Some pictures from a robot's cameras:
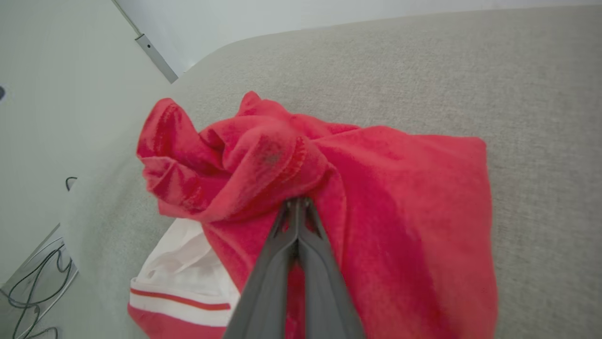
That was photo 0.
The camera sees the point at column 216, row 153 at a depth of 13.8 centimetres.
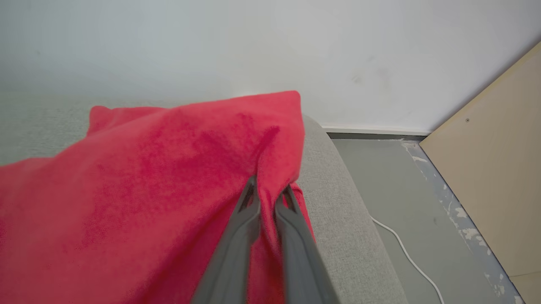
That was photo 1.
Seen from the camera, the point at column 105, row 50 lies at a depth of 39.9 centimetres.
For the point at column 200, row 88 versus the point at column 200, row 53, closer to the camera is the point at column 200, row 53.
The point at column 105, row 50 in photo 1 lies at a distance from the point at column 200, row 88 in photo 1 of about 20.0 centimetres.
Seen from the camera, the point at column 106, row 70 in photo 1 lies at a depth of 43.1 centimetres.
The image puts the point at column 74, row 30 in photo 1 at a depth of 35.8 centimetres.
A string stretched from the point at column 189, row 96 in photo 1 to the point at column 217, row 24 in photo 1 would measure 19.5 centimetres.
